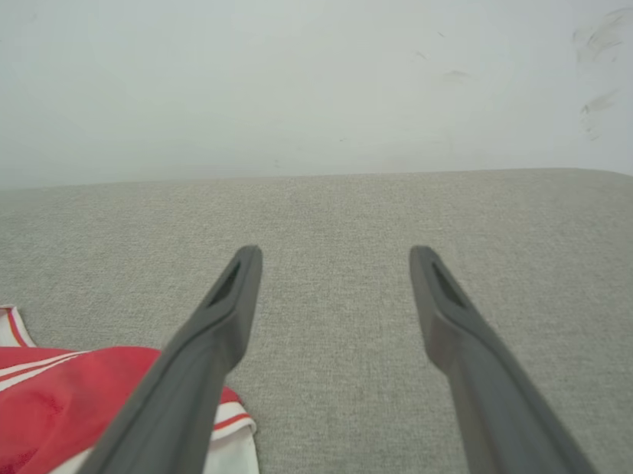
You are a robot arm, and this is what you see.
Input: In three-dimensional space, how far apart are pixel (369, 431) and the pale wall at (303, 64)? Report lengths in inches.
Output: 18.7 inches
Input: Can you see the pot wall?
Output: Nope
